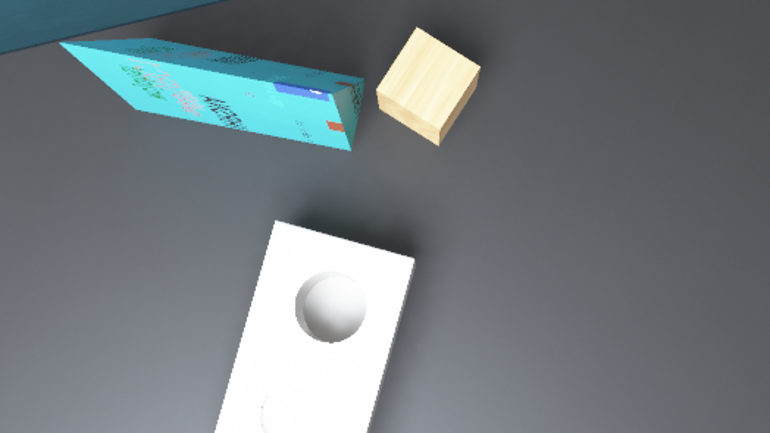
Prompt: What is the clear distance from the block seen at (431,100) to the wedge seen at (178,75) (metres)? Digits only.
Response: 0.009

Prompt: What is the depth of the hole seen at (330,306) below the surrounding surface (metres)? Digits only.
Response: 0.034

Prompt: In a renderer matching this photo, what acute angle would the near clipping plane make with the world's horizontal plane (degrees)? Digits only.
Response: 8

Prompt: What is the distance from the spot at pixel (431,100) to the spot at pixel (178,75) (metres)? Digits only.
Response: 0.112

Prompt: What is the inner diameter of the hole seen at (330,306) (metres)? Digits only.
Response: 0.032

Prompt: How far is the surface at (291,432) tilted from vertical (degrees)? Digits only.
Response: 90

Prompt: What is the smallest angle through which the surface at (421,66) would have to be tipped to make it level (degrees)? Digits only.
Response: 0

